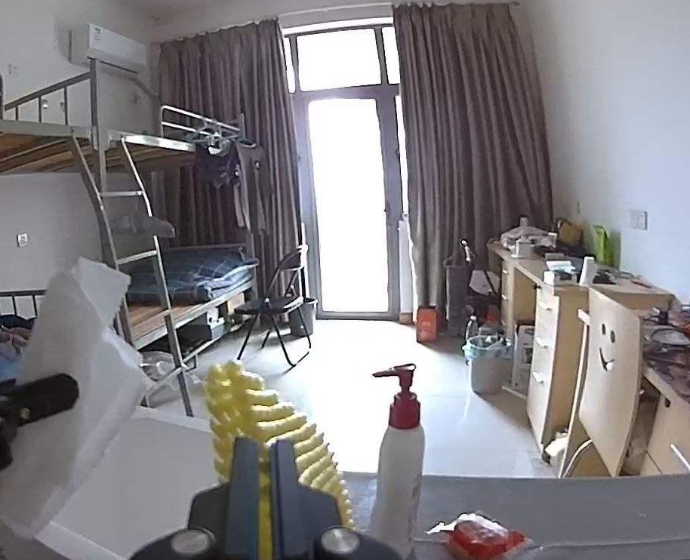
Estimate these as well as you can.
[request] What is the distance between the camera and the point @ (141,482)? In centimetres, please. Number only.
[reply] 34.3
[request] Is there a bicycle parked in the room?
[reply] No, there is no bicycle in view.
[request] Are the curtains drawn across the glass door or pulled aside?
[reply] Pulled aside
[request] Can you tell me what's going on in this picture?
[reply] A gripper is held over a pale surface with a bumpy yellow item, a red-topped bottle and a red packet, in a dorm-like room with bunk beds, desks and a bright glass door.
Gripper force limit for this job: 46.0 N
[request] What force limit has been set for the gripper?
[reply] The gripper force limit is set to 46.0 N.
